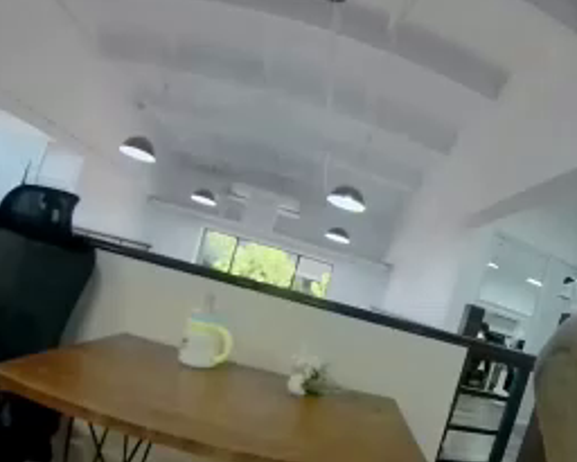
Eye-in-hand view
<question>How far off is pixel (x=303, y=269) from whoever took this picture?</question>
<answer>6.21 metres</answer>
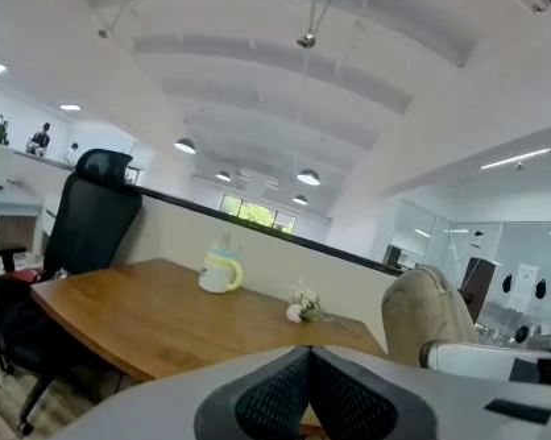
<question>How far off is the table at (x=139, y=314) from whoever took this picture?</question>
<answer>0.42 metres</answer>
